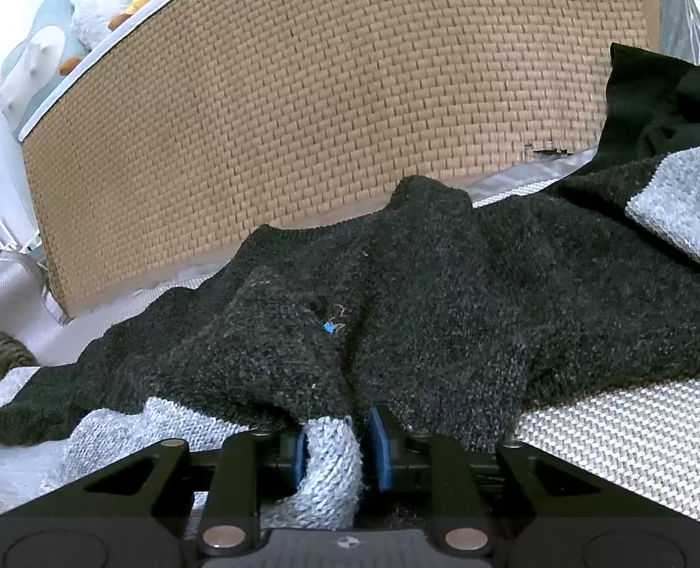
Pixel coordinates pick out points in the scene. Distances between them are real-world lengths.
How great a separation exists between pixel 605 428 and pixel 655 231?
4.40 inches

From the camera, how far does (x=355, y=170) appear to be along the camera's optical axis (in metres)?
0.449

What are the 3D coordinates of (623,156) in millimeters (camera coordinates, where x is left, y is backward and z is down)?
(-240, -292, -119)

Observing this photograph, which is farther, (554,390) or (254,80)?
(254,80)

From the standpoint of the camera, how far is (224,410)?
13.1cm

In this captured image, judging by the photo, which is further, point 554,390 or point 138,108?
point 138,108

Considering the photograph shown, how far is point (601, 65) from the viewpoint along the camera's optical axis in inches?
13.02

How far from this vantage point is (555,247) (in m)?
0.220

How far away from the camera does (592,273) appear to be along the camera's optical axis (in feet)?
0.625

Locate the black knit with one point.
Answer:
(427,307)

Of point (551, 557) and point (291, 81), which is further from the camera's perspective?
point (291, 81)

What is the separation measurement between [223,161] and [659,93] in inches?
20.29

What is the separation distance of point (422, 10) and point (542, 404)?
1.357 feet

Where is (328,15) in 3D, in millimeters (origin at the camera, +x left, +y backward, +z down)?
(23, -399, -313)

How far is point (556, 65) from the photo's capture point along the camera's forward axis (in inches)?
13.71

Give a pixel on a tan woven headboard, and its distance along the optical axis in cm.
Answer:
(317, 98), 43.7 cm

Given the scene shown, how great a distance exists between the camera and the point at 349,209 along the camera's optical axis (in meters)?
0.463

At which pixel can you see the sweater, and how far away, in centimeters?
[333,471], 9.9 centimeters

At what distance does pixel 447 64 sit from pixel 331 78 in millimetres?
130

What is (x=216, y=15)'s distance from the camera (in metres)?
0.433
